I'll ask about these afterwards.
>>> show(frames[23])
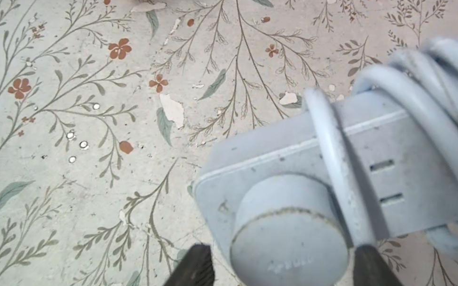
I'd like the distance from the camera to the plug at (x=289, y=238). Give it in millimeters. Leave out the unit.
93
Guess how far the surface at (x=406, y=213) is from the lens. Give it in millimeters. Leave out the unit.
102
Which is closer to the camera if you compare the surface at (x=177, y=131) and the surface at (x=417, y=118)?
surface at (x=417, y=118)
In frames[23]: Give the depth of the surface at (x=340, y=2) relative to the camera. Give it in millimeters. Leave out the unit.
300
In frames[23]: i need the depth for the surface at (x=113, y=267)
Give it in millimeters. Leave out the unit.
248
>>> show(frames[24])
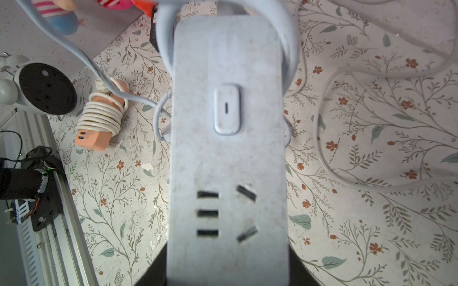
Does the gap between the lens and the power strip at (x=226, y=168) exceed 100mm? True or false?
false
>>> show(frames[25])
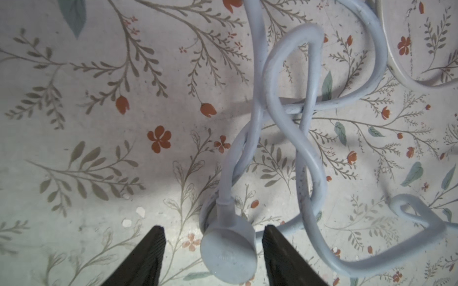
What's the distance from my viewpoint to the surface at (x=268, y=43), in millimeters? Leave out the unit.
122
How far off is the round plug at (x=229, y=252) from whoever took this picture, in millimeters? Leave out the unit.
95
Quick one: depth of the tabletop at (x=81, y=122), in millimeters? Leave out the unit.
96
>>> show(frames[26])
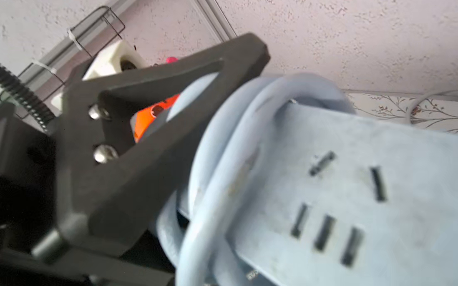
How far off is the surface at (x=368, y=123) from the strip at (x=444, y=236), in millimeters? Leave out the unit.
26
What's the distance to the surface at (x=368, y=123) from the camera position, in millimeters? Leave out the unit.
66
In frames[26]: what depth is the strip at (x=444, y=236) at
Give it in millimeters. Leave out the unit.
50
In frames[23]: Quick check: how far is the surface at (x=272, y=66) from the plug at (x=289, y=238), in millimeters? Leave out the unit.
211
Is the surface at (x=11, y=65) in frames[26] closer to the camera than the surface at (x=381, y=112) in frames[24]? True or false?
false
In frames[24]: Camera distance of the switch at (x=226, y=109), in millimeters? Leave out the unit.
64
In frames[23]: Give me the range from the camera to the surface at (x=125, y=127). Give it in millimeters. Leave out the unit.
271
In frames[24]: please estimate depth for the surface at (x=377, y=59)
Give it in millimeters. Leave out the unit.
295
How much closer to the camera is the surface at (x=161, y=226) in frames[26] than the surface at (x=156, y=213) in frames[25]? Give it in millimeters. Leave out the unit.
29
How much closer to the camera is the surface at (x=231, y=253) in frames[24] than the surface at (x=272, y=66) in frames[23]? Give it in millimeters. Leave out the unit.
224
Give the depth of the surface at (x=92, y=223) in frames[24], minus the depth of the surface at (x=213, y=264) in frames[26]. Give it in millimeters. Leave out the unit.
262
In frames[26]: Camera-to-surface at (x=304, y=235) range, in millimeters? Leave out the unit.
65
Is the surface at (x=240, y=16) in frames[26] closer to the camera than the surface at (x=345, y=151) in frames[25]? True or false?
false
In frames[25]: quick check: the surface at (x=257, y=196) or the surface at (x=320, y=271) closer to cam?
surface at (x=257, y=196)
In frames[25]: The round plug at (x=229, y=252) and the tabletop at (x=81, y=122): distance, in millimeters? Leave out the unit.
115
